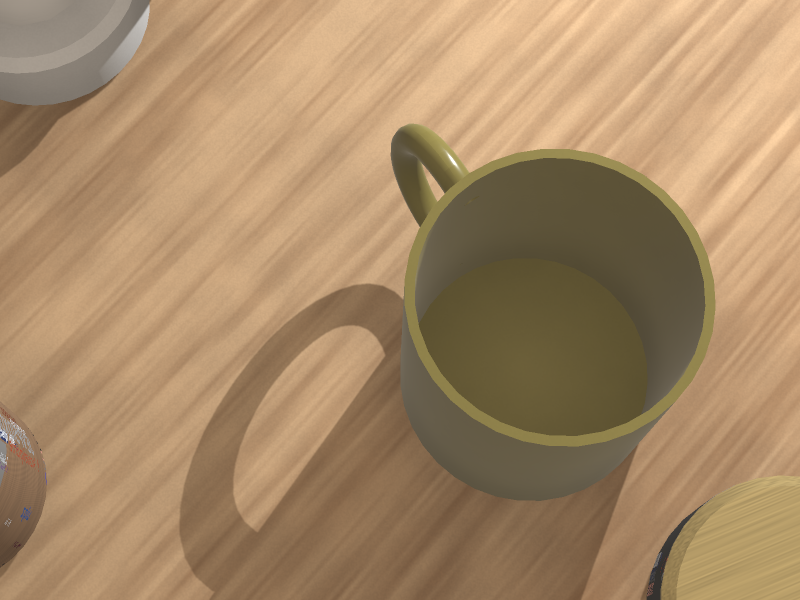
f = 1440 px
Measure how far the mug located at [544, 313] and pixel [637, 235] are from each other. approx. 65mm
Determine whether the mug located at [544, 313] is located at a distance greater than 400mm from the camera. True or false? true
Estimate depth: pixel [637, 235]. approx. 459mm
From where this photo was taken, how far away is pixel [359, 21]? approx. 550mm
